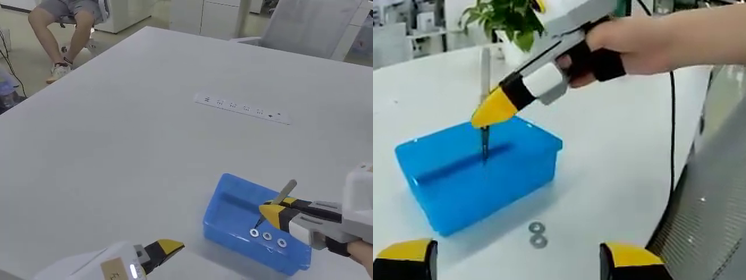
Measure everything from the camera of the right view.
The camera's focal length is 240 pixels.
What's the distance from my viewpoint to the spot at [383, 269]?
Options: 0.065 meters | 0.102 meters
0.065 meters
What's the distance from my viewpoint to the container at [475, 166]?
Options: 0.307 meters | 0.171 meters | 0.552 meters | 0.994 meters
0.307 meters
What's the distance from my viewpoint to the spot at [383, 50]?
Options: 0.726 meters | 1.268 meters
1.268 meters
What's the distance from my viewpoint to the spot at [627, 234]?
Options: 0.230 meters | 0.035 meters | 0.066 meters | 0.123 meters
0.230 meters
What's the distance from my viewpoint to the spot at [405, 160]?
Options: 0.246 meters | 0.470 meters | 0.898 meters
0.246 meters
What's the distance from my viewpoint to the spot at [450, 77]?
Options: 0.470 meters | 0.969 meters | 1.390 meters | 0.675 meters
0.675 meters
